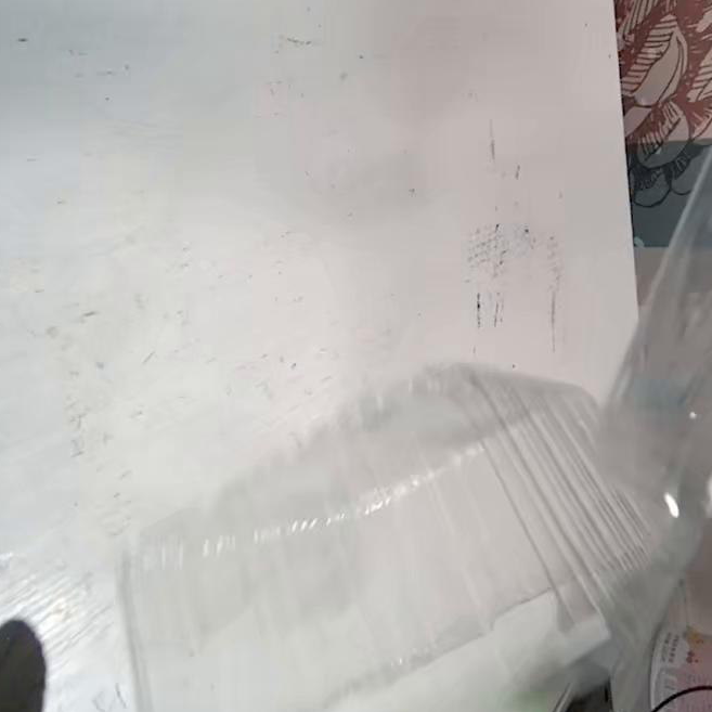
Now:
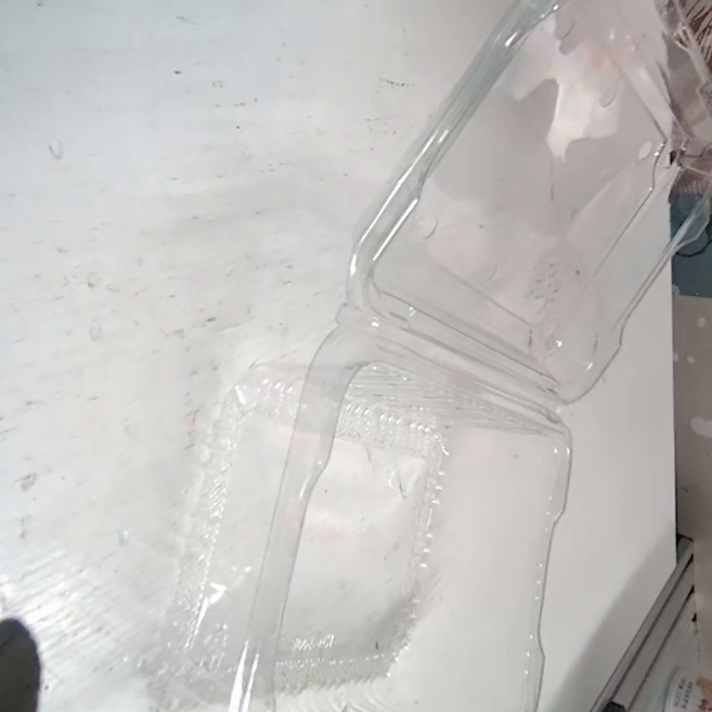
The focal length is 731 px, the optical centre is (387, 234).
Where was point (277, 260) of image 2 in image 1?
[170, 242]
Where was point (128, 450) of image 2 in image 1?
out of view
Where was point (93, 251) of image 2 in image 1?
out of view
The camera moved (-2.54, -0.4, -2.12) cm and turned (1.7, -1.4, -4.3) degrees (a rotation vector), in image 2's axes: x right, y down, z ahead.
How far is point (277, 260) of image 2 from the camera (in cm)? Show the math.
Same point in image 1: (170, 242)
Lens distortion: small
With the camera's turn undone = (170, 242) rotated by (-1.7, 1.4, 4.3) degrees = (188, 248)
Parallax in x = 188 - 277 = -89 px
Pixels from centre = 188 - 387 = -199 px
Depth = (focal length * move right - pixels from centre * move ahead) / parallax = (731 * (-2.54) - (-199) * (-2.12)) / (-89) = (-1856.74 - 421.88) / (-89) = -2278.62 / (-89) = 25.6 cm
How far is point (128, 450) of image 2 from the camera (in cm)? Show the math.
Same point in image 1: out of view, so can't triangulate
Depth by eye: about 20.9 cm
